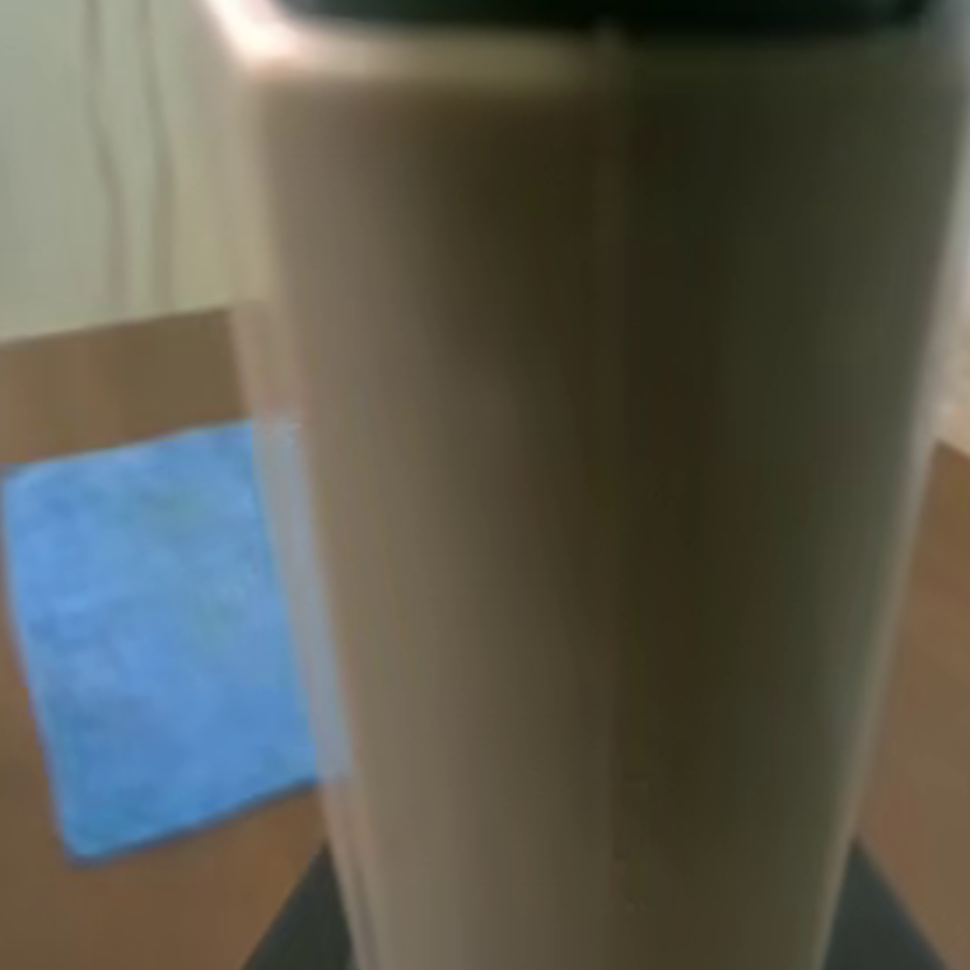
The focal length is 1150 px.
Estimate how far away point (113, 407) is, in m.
0.70
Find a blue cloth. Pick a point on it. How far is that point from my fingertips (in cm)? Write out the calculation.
Where the fingertips would meet: at (585, 779), depth ≈ 9.9 cm
Blue cloth: at (141, 565), depth ≈ 54.3 cm
Ahead = object depth − fingertip depth = 54.3 − 9.9 = 44.4 cm
Right of the fingertips ≈ -20.9 cm
Down from the fingertips ≈ 3.5 cm
Distance = √(ahead² + right² + down²) = √(44.4² + (-20.9)² + 3.5²) = 49.2 cm
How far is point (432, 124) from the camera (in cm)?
4.4
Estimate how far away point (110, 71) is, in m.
1.44
